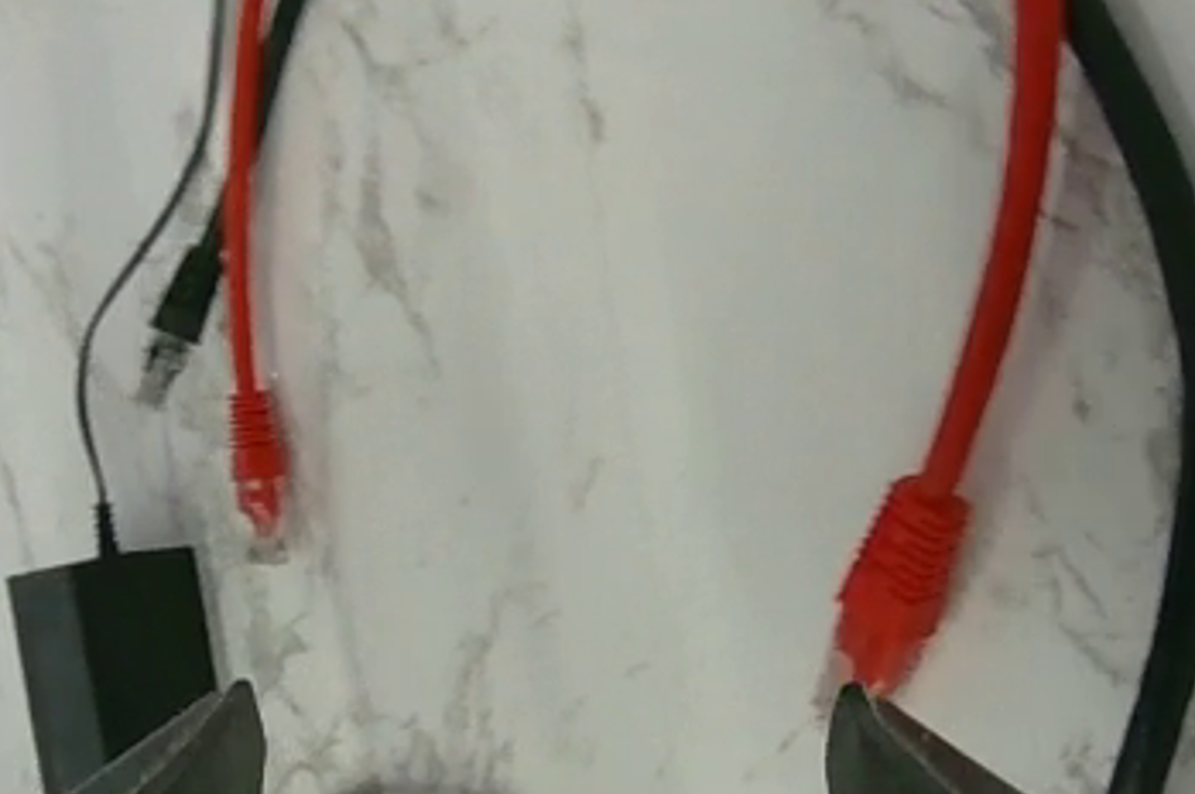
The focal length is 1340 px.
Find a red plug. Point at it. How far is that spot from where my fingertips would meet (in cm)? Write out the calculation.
Where the fingertips would meet: at (541, 727), depth ≈ 14.9 cm
Red plug: at (895, 590), depth ≈ 18.9 cm
Ahead = object depth - fingertip depth = 18.9 - 14.9 = 4.0 cm
Right of the fingertips ≈ 4.9 cm
Down from the fingertips ≈ -1.4 cm
Total distance = √(ahead² + right² + down²) = √(4.0² + 4.9² + (-1.4)²) = 6.5 cm
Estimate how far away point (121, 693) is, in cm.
36.4
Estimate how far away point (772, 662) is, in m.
0.224
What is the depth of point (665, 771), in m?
0.247
